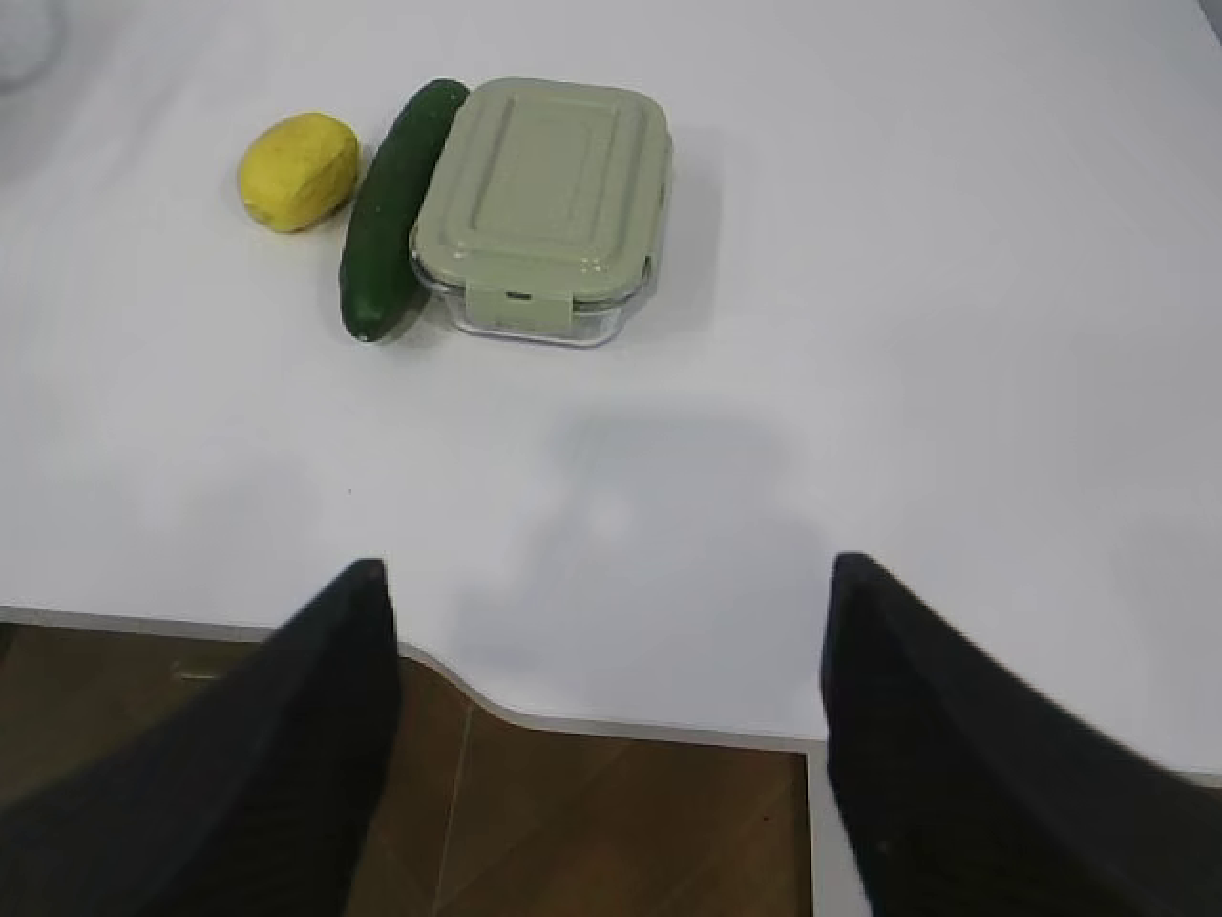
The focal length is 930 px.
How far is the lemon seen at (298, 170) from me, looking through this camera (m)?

0.453 meters

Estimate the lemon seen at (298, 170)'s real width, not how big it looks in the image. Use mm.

65 millimeters

